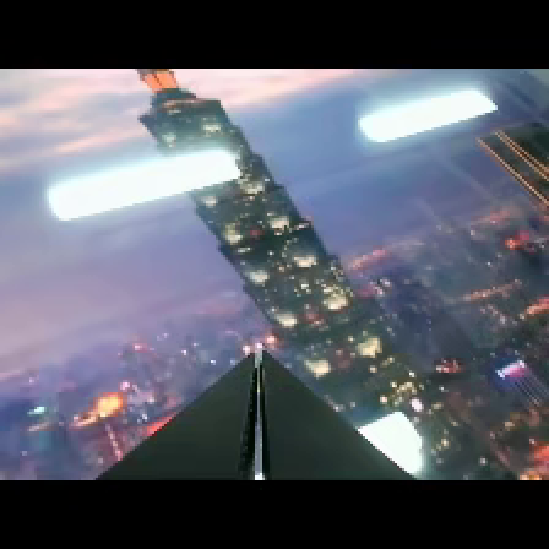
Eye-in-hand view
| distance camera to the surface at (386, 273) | 582 millimeters. |
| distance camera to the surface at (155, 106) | 694 millimeters. |
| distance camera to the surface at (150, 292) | 533 millimeters. |
